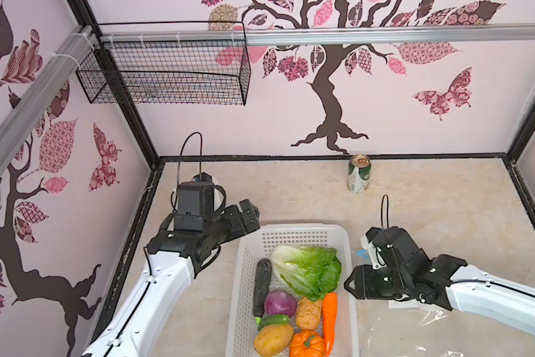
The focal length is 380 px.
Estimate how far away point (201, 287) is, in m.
0.968
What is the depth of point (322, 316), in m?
0.873
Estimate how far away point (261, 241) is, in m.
0.956
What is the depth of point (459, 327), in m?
0.893
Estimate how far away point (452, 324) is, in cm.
88.4
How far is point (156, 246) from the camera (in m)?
0.574
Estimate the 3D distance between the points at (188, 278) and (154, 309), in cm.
8.7
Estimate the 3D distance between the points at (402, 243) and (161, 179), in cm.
84.3
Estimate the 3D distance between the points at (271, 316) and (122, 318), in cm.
42.4
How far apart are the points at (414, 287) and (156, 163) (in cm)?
96.1
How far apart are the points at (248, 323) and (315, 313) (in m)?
0.157
